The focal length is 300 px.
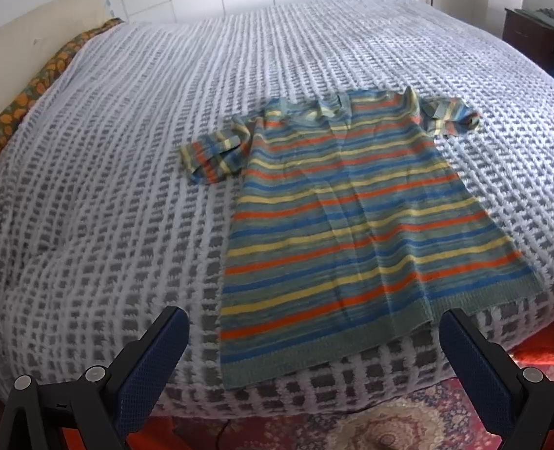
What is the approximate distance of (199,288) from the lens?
0.363 m

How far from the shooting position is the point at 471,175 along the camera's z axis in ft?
1.343

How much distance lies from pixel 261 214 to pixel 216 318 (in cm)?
15.7

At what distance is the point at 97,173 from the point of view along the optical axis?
0.588 m

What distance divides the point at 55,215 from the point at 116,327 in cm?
35.2

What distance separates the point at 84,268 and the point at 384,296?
0.455 meters

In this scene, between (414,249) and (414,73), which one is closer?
(414,249)

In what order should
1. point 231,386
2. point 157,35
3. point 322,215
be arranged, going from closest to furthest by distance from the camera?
point 231,386 → point 322,215 → point 157,35

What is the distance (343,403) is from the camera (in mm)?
288

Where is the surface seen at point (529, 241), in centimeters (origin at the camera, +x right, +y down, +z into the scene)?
(33.7, 2.2, 30.1)

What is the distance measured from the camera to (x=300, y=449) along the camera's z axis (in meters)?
0.585

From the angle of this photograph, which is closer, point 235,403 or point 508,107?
point 235,403

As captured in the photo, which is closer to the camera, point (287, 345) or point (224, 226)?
point (287, 345)

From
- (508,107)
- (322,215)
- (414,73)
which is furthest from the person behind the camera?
(414,73)

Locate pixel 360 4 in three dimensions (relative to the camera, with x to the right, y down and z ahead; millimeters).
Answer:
(382, -1114, 1175)

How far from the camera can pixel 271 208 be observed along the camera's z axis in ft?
1.389

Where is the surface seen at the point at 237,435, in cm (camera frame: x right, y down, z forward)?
(-11.5, 52.8, 62.6)

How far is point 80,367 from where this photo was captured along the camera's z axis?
12.33 inches

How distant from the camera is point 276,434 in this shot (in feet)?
2.023

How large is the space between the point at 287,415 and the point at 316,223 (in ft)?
0.801

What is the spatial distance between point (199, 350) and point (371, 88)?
60.8 centimetres

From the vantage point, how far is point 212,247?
1.334 ft

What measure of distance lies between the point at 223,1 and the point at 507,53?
7.397 feet
